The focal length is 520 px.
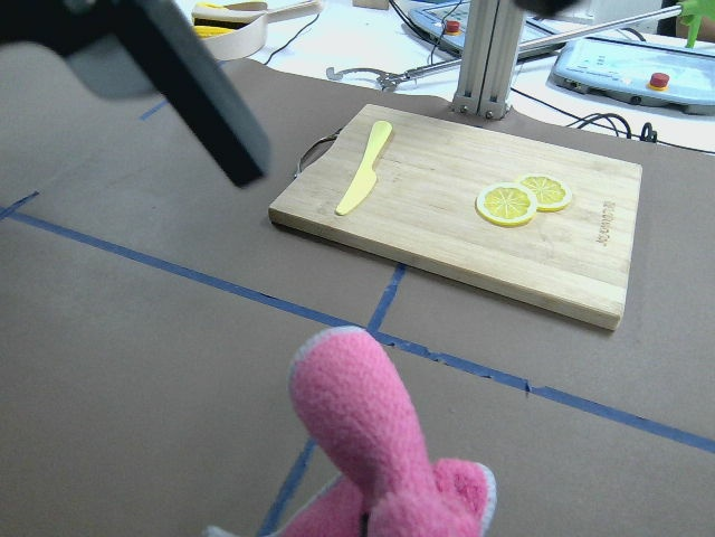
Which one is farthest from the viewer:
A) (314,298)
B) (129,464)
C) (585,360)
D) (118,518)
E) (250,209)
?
(250,209)

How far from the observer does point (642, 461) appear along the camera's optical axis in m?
0.314

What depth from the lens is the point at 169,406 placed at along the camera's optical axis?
13.63 inches

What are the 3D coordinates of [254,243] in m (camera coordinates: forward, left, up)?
(0.454, 0.092, 0.021)

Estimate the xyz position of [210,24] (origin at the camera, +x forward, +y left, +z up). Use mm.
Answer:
(801, 230, 376)

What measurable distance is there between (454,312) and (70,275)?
317mm

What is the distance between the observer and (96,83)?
0.214 metres

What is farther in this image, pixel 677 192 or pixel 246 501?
pixel 677 192

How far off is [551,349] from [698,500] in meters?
0.121

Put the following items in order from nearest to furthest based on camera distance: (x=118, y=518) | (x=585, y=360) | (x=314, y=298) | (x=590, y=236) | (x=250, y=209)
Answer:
1. (x=118, y=518)
2. (x=585, y=360)
3. (x=314, y=298)
4. (x=590, y=236)
5. (x=250, y=209)

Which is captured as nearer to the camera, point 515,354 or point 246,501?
point 246,501

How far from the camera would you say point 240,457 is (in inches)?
12.63

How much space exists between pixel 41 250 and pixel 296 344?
10.04 inches

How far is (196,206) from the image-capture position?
1.607 ft

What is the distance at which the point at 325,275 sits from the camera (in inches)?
16.80

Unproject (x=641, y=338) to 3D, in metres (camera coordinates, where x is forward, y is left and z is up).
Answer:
(0.377, -0.207, -0.052)

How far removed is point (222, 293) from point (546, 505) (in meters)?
0.273

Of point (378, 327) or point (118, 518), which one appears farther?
point (378, 327)

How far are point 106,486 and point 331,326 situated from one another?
0.579 ft

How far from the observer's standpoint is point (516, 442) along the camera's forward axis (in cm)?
32.4

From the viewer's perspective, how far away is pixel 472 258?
419 millimetres

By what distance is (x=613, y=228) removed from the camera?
444 millimetres

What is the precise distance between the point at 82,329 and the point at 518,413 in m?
0.323
